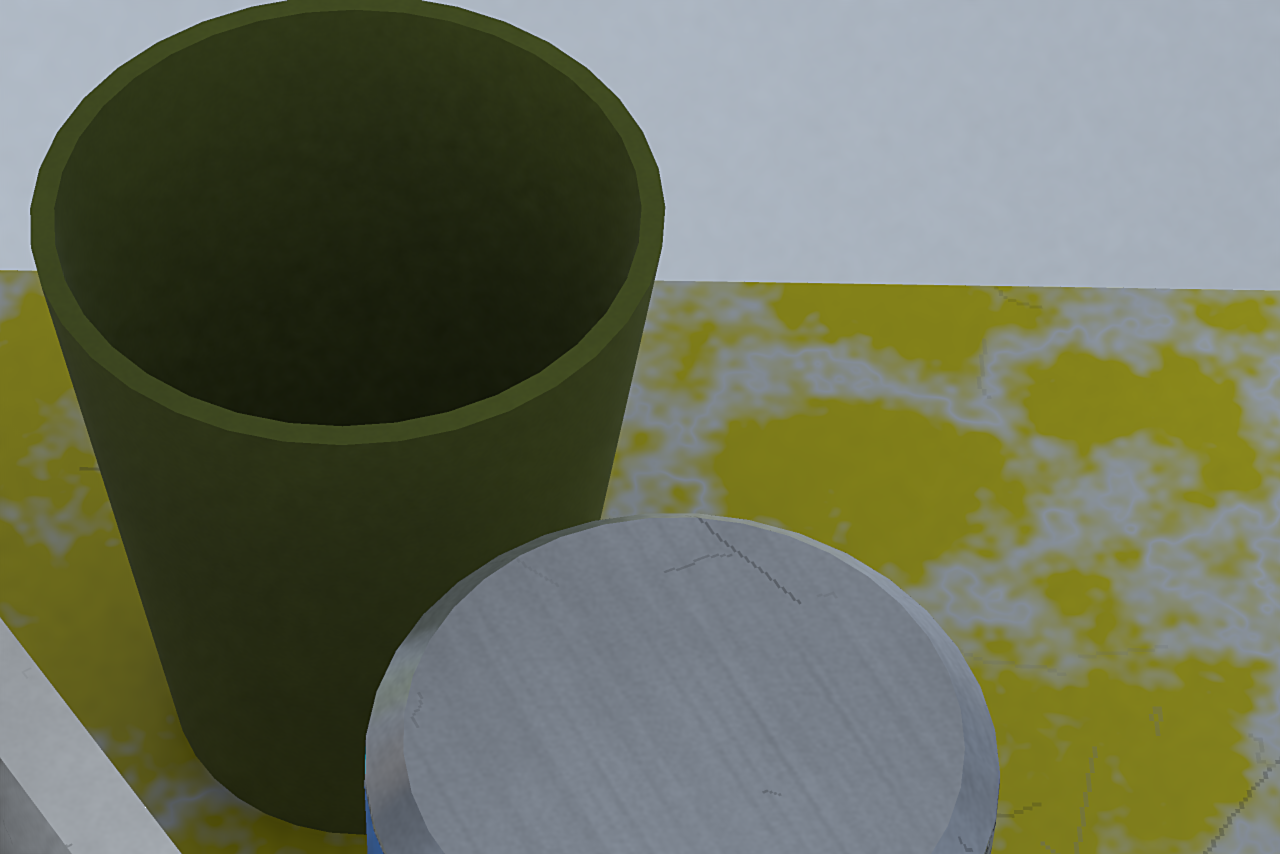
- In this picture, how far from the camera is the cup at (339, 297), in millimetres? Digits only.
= 536
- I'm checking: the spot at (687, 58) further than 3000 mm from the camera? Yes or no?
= No
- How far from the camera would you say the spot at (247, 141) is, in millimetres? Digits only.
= 514
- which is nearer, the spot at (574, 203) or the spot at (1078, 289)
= spot at (574, 203)
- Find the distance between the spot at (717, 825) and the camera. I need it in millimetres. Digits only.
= 386
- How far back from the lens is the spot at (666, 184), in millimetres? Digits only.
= 1491
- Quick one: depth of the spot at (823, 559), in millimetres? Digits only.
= 410
